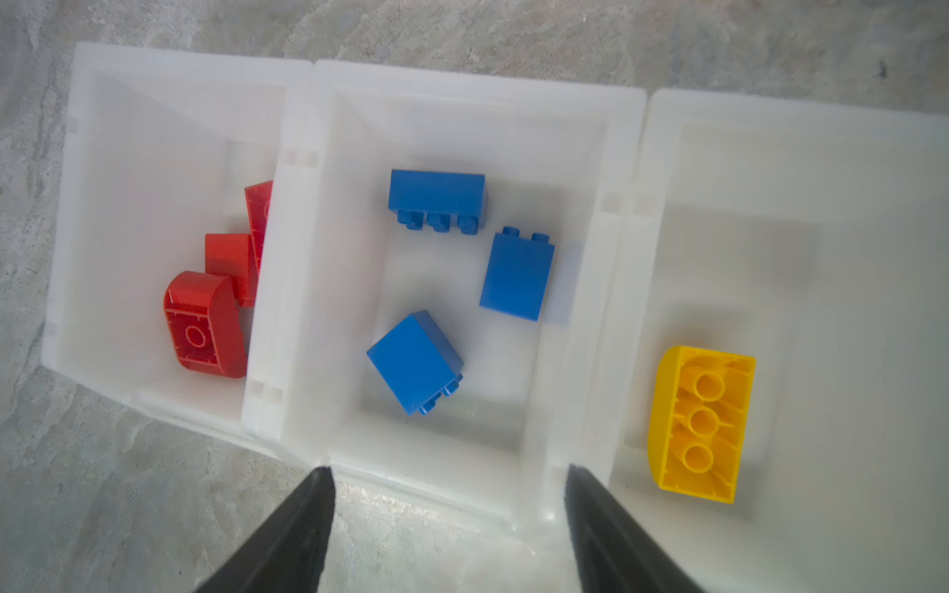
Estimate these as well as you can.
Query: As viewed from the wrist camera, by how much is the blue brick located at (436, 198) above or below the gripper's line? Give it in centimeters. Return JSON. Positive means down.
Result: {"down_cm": -5.4}
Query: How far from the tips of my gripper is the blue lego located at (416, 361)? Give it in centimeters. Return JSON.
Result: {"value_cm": 7.8}
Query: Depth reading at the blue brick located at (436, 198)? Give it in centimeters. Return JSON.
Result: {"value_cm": 16.4}
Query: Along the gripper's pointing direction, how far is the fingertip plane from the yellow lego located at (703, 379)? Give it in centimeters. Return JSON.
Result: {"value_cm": 6.0}
